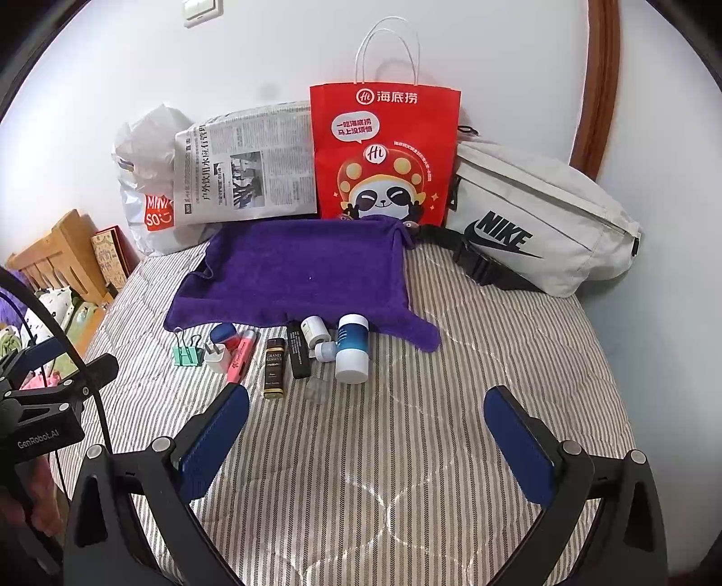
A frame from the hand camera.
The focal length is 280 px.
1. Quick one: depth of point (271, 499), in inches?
8.3 in
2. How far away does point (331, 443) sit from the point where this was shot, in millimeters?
256 mm
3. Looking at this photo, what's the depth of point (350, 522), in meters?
0.200 m
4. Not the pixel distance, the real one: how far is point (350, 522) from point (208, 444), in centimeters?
20.4 cm
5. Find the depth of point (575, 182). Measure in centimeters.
28.6 cm
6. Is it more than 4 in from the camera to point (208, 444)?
no
